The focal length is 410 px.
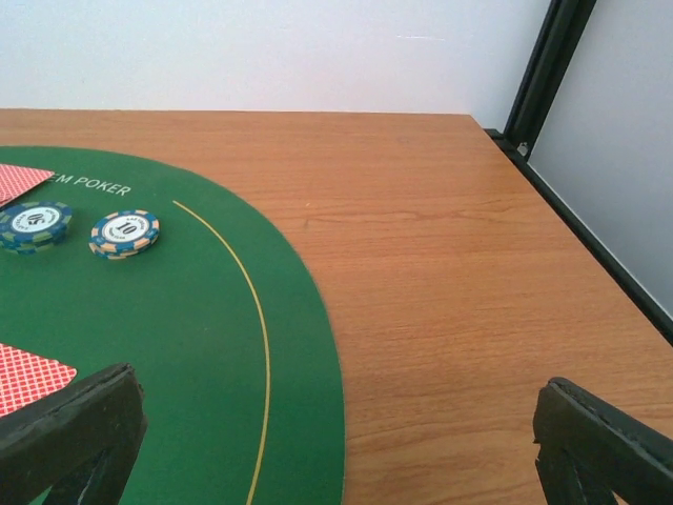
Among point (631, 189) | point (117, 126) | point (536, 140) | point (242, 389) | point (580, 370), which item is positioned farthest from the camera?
point (536, 140)

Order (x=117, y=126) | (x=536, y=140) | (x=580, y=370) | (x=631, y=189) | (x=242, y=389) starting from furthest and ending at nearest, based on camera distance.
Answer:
1. (x=536, y=140)
2. (x=117, y=126)
3. (x=631, y=189)
4. (x=580, y=370)
5. (x=242, y=389)

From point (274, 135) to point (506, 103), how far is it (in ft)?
0.904

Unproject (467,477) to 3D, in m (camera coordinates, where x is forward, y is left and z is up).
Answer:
(0.177, -0.056, -0.097)

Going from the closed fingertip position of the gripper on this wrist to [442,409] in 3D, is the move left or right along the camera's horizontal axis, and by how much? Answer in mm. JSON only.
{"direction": "right", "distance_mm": 50}

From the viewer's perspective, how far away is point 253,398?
19.6 centimetres

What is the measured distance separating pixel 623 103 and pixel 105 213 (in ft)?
1.431

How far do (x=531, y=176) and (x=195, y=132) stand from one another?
1.187ft

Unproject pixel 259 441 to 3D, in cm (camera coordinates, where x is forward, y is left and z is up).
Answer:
(18.1, 3.4, -8.3)

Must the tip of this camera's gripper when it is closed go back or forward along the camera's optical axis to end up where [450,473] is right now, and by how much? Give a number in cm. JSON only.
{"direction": "forward", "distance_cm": 8.2}

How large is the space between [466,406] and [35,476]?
181 mm

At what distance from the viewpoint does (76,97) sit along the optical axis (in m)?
0.413

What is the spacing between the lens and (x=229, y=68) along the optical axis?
16.31 inches

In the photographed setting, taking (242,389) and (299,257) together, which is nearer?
(242,389)

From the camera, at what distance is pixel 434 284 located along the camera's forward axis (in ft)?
0.872

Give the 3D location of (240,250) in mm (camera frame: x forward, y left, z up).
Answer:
(274, 64, 1)

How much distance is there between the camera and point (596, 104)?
1.279 feet

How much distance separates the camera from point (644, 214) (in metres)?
0.343

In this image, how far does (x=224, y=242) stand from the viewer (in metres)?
0.280

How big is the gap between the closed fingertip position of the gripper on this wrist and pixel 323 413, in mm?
106

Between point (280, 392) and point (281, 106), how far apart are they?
338 mm

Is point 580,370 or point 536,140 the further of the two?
point 536,140

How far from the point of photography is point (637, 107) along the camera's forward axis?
0.345 m

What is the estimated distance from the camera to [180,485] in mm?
164

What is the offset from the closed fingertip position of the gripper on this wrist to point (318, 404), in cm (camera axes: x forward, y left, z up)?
(10.1, 1.0, -3.9)

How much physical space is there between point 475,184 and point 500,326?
6.46 inches

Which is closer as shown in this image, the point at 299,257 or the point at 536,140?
the point at 299,257
